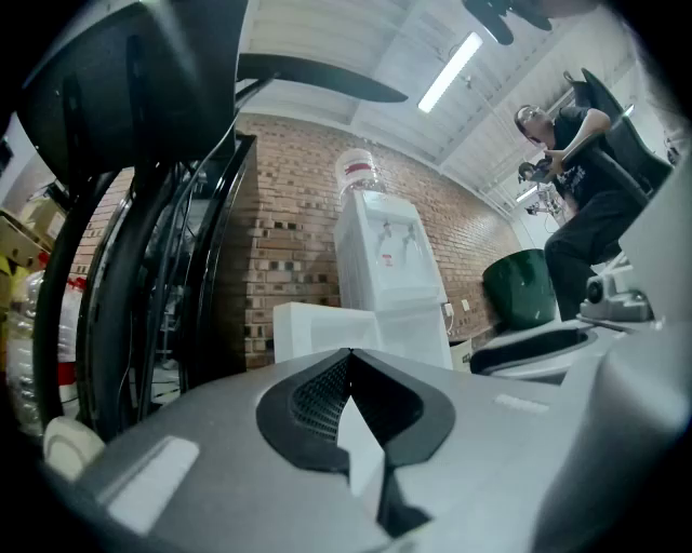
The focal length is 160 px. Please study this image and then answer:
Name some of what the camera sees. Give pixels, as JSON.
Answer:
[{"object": "white cabinet door", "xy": [319, 328]}]

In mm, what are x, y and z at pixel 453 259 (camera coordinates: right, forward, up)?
(967, 1328, 123)

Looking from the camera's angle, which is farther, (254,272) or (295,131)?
(295,131)

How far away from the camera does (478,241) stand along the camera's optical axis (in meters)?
1.765

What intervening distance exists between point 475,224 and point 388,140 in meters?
1.725

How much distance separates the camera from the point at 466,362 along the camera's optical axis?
1.655 ft

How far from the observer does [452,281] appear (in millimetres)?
1200

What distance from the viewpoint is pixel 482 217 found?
89.90 inches

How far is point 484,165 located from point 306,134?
336.6 centimetres

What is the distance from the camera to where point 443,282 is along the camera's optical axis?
114.9cm

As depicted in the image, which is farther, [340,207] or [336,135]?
[336,135]

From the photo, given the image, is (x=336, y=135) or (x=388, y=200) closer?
(x=388, y=200)

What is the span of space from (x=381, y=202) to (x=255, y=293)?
0.630 meters

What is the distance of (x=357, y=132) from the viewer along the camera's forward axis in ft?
5.345

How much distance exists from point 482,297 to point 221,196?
6.499 feet

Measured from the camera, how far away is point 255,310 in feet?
2.050

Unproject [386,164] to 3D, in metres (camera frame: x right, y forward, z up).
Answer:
(0.419, 1.525, 1.160)

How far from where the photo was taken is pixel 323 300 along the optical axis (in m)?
0.755
